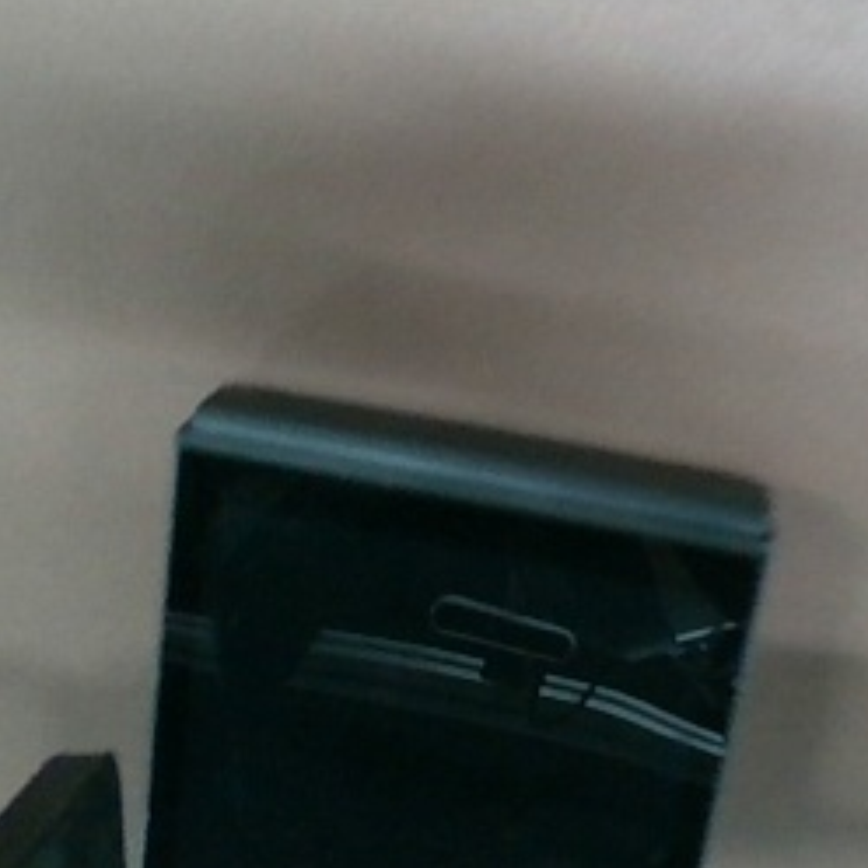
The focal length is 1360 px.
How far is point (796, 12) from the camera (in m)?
0.161
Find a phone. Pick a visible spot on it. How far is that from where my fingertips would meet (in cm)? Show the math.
Where the fingertips would meet: pixel (532, 792), depth ≈ 16.4 cm
Phone: pixel (453, 645), depth ≈ 16.2 cm
Forward = object depth - fingertip depth = 16.2 - 16.4 = -0.2 cm
Right of the fingertips ≈ -0.9 cm
Down from the fingertips ≈ -1.8 cm
Straight-line distance = sqrt(forward^2 + right^2 + down^2) = sqrt((-0.2)^2 + (-0.9)^2 + (-1.8)^2) = 2.0 cm
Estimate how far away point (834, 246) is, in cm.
16.6
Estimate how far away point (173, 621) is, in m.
0.164
